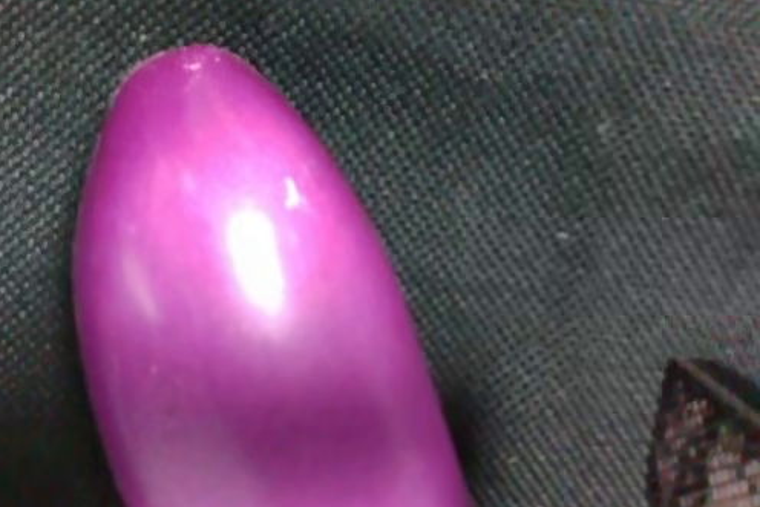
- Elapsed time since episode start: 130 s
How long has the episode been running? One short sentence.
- The episode has been running for 130 s.
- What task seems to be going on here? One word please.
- Picking
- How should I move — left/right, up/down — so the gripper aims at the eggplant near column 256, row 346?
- 0.4 cm left / 0.9 cm up
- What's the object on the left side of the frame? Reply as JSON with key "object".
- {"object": "eggplant"}
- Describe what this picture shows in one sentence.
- A close-up of a shiny purple eggplant on dark woven fabric, with part of a dark, mottled object at the lower right edge.
